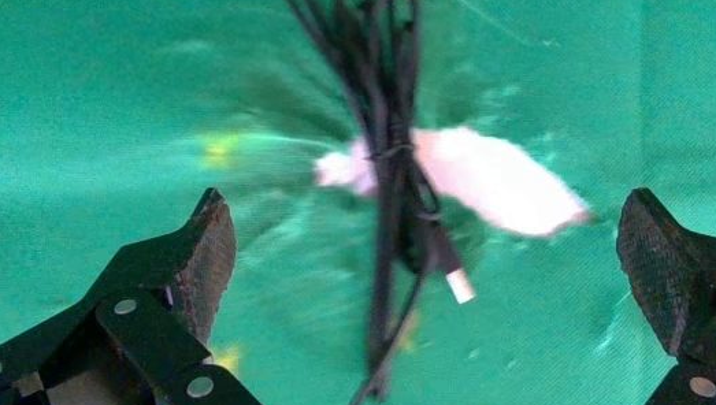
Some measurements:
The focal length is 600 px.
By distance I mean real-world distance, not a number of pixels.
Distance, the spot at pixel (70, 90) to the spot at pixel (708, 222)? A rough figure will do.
24 centimeters
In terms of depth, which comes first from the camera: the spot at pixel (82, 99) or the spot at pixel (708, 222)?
the spot at pixel (82, 99)
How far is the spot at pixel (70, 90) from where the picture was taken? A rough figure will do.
19 centimeters
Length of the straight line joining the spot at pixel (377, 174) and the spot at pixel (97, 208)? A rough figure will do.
9 centimeters
